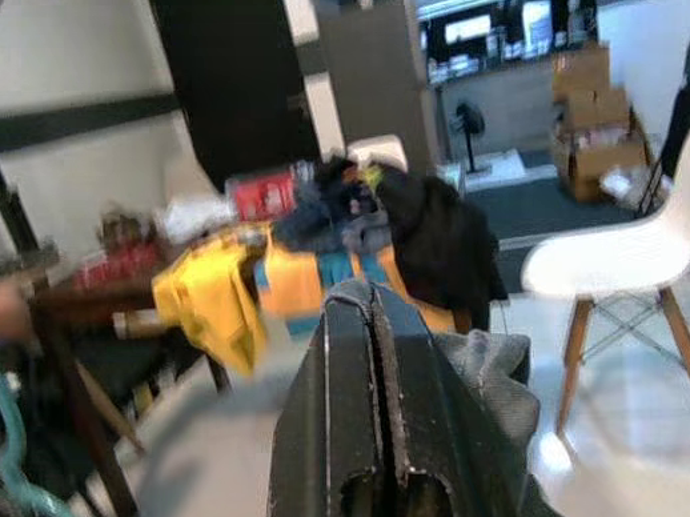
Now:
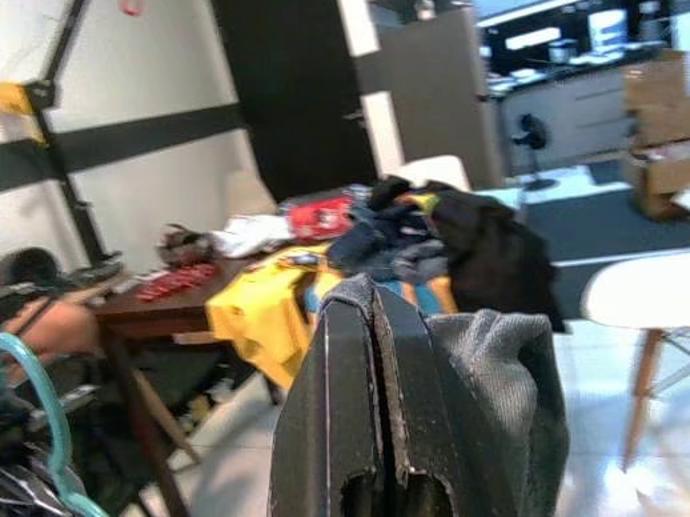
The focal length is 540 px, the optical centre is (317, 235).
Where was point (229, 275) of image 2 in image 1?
[173, 254]
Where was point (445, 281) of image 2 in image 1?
[391, 254]
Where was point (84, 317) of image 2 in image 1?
[16, 306]
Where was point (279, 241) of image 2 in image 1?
[222, 219]
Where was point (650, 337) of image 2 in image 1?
[581, 307]
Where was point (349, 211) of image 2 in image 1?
[294, 186]
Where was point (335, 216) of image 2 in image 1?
[279, 191]
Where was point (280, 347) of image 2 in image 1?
[228, 327]
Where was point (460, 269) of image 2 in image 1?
[406, 244]
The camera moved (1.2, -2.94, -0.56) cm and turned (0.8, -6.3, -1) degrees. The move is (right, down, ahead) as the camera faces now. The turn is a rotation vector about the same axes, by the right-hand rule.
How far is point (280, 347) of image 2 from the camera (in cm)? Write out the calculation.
In image 1: (228, 327)
Lens distortion: small
Corrected for the turn = (228, 327) rotated by (-0.8, 6.3, 1) degrees = (286, 333)
Parallax in y = 333 - 347 = -14 px
Pixels from centre = 333 - 235 = 98 px
Depth = (focal length * move down - pixels from centre * move ahead) / parallax = (540 * (-2.94) - 98 * (-0.56)) / (-14) = (-1587.6 - (-54.88)) / (-14) = -1532.72 / (-14) = 109.5 cm
